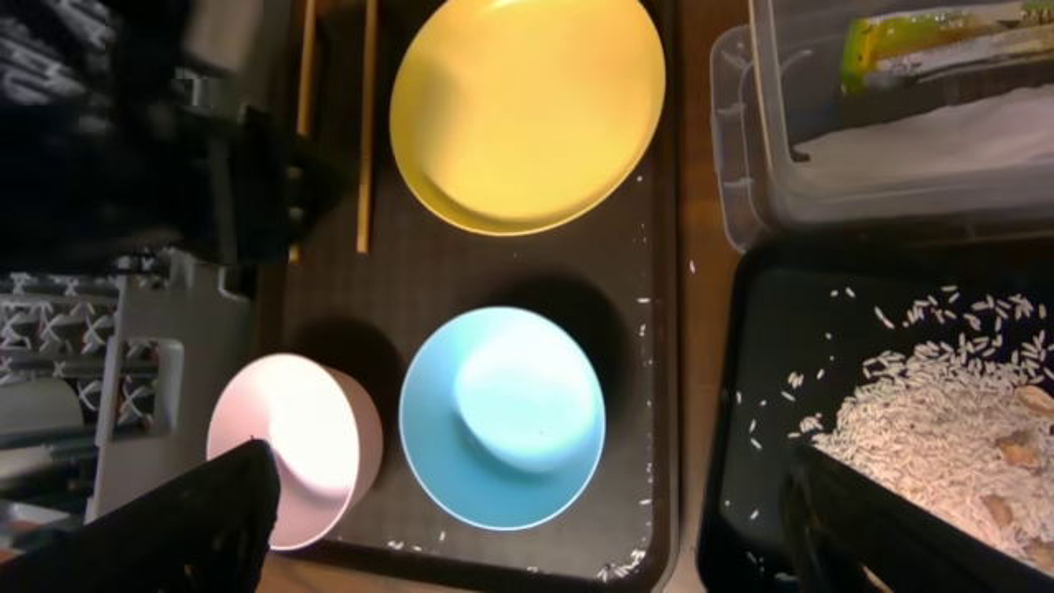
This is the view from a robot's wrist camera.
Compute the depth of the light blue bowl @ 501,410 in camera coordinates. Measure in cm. The depth is 33.6 centimeters.
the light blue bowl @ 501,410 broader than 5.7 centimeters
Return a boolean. true
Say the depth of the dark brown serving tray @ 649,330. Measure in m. 0.316 meters from the camera.
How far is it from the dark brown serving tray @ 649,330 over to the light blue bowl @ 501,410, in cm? Close to 10.4 centimeters.
